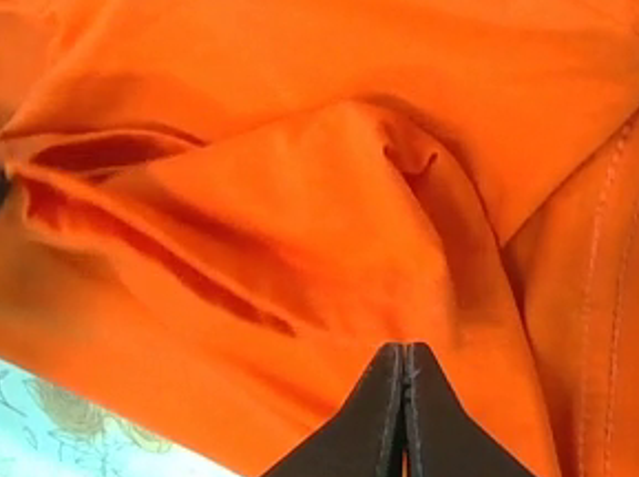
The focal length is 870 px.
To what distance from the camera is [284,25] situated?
24.7 centimetres

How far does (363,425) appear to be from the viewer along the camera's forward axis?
0.340 ft

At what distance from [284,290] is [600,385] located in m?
0.093

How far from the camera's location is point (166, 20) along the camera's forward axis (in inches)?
10.49

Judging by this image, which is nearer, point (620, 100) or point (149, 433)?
point (620, 100)

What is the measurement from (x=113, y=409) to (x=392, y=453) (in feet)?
0.871

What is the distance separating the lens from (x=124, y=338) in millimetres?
325

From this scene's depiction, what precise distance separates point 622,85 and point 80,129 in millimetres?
178

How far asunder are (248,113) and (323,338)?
7.1 centimetres

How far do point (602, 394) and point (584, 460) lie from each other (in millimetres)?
19

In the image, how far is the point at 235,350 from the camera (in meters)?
0.289

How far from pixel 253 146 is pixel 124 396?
0.138 meters

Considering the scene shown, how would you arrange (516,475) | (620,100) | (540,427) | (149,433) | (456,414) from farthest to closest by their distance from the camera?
1. (149,433)
2. (540,427)
3. (620,100)
4. (456,414)
5. (516,475)

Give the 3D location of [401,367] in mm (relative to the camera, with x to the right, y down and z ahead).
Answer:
(12, 19, 130)

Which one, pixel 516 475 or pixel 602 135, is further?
pixel 602 135

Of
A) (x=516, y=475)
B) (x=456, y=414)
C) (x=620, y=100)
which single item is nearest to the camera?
(x=516, y=475)

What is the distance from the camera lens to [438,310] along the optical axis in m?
0.226

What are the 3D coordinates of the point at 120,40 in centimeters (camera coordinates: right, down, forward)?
(-6.1, -6.1, 27.6)

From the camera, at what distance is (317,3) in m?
0.238

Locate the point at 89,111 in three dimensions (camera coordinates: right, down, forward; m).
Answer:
(-0.074, -0.041, 0.290)

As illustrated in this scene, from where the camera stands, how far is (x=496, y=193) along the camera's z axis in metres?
0.228

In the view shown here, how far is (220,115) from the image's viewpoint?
0.888 feet
